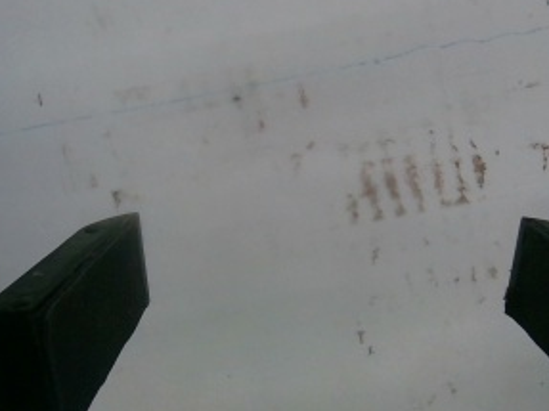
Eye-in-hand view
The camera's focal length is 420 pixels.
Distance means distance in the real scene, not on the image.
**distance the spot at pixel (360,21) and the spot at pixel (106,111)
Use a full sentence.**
From the spot at pixel (360,21) to the spot at pixel (106,111) it is 12.9 centimetres.

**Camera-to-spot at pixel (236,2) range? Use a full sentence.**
The scene depth at the spot at pixel (236,2) is 19.4 centimetres.

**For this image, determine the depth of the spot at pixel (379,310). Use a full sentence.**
The estimated depth of the spot at pixel (379,310) from the camera is 21.6 centimetres.

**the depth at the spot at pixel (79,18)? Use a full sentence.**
Measured from the camera, the spot at pixel (79,18) is 19.5 centimetres away.

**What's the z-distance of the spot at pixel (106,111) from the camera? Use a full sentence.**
Seen from the camera, the spot at pixel (106,111) lies at a depth of 20.1 centimetres.

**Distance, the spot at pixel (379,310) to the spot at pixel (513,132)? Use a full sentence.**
The segment joining the spot at pixel (379,310) and the spot at pixel (513,132) has a length of 11.2 centimetres.

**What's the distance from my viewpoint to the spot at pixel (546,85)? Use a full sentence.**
Along the camera's viewing axis, the spot at pixel (546,85) is 19.9 centimetres out.

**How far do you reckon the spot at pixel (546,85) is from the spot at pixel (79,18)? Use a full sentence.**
The direct distance between the spot at pixel (546,85) and the spot at pixel (79,18) works out to 22.6 centimetres.

